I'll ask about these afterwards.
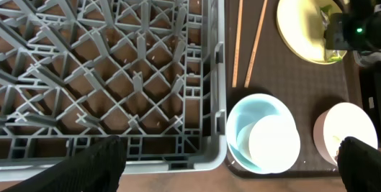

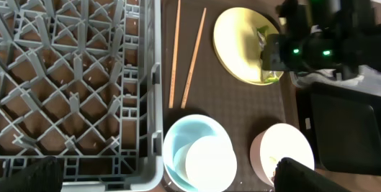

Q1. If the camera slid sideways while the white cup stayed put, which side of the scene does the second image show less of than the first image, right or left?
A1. left

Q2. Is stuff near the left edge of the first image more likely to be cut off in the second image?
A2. yes

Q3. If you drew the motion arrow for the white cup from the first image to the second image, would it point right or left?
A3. left

